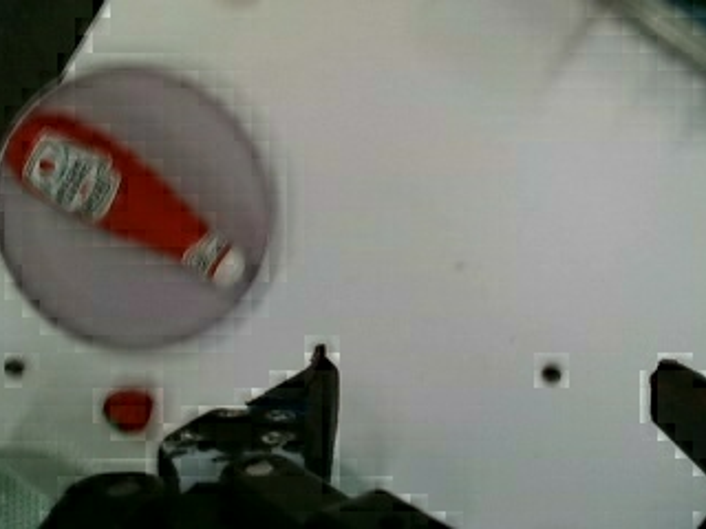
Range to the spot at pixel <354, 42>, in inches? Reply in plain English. Relative to the camera, the spot at pixel <354, 42> sits at a depth of 22.4in.
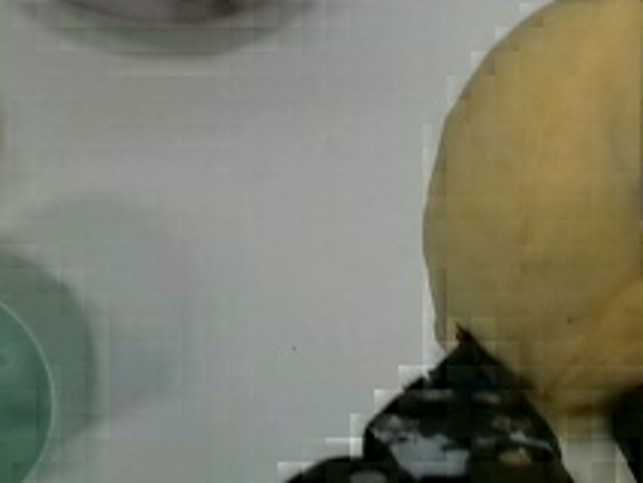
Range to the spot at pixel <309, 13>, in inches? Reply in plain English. Relative to the camera, the spot at pixel <309, 13> sits at a depth of 19.5in.
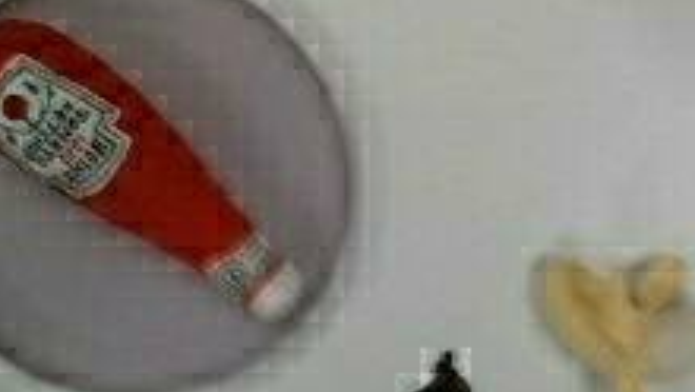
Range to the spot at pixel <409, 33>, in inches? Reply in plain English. Relative to the camera, the spot at pixel <409, 33> sits at a depth of 23.0in.
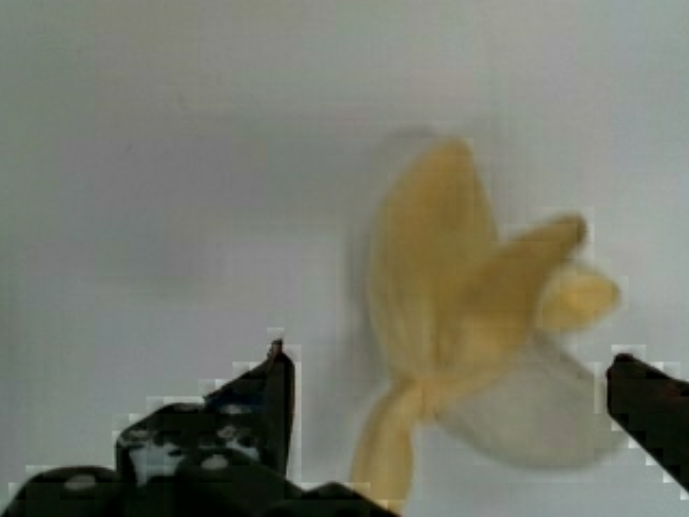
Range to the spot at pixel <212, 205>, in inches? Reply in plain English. Relative to the camera, the spot at pixel <212, 205> sits at a depth of 8.6in.
